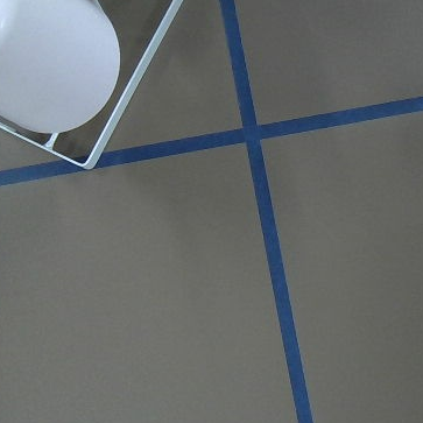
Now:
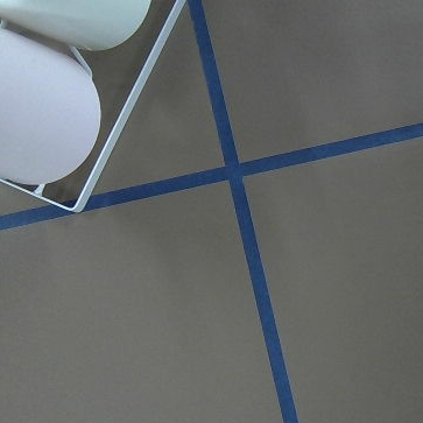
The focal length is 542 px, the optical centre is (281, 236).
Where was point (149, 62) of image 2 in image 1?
[168, 16]
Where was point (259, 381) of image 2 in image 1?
[269, 350]
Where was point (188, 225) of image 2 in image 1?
[202, 187]
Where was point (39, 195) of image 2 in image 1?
[49, 148]
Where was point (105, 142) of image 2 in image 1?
[121, 95]
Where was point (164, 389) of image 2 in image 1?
[172, 355]
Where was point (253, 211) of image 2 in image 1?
[270, 176]
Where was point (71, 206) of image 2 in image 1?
[82, 162]
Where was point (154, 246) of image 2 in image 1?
[167, 207]
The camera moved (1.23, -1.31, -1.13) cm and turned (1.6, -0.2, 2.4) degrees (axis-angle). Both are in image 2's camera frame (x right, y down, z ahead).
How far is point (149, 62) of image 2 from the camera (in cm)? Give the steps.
Match in image 1: (168, 16)
Lens distortion: small
With the camera's turn undone = (168, 16) rotated by (-1.6, 0.2, -2.4) degrees = (162, 38)
Disparity in y = 38 - 62 = -24 px
Pixels from centre = 38 - 236 = -198 px
Depth = (focal length * move down - pixels from centre * move ahead) / disparity = (542 * (-1.31) - (-198) * (-1.13)) / (-24) = (-710.02 - 223.74) / (-24) = -933.76 / (-24) = 38.9 cm
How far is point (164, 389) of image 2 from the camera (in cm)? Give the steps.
Match in image 1: (172, 355)
Lens distortion: small
With the camera's turn undone = (172, 355) rotated by (-1.6, 0.2, -2.4) degrees = (179, 375)
Disparity in x = 179 - 164 = 15 px
Pixels from centre = 179 - 281 = -102 px
Depth = (focal length * move right - pixels from centre * move ahead) / disparity = (542 * 1.23 - (-102) * (-1.13)) / 15 = (666.66 - 115.26) / 15 = 551.4 / 15 = 36.8 cm
